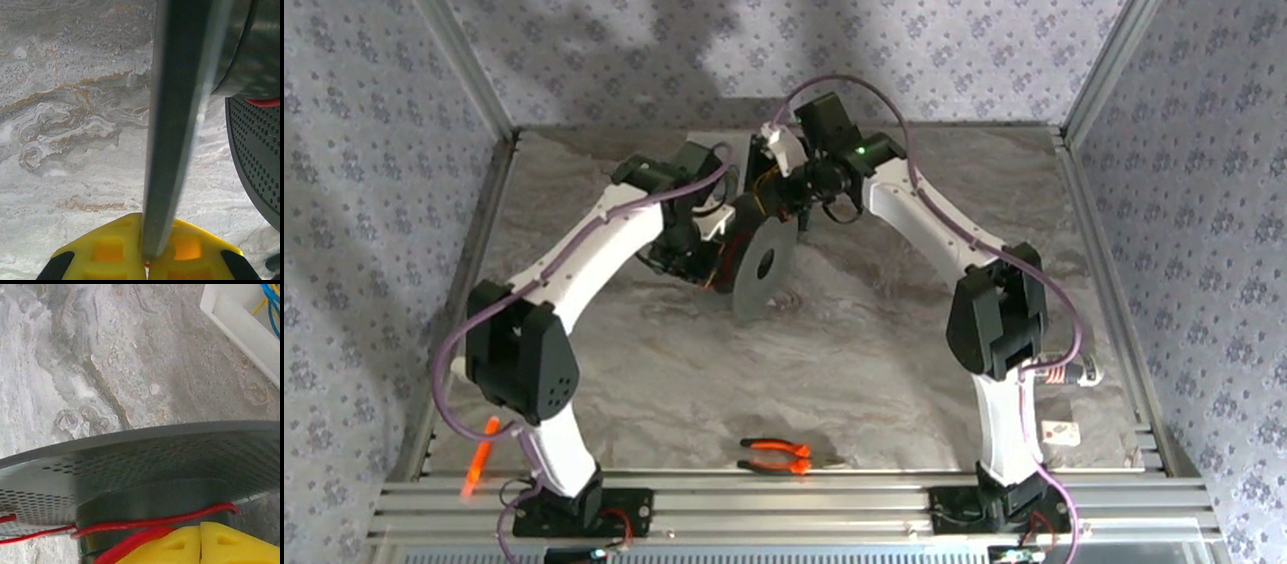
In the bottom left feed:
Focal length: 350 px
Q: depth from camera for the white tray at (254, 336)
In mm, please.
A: 246
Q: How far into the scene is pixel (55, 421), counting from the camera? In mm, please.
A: 372
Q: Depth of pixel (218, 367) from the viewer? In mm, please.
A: 300
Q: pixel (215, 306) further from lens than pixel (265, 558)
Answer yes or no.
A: yes
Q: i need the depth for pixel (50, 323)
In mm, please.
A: 409
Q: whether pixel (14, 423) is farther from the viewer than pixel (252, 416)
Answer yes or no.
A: yes
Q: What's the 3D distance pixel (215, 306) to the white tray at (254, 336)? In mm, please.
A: 45
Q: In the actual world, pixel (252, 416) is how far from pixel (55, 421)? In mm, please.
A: 199
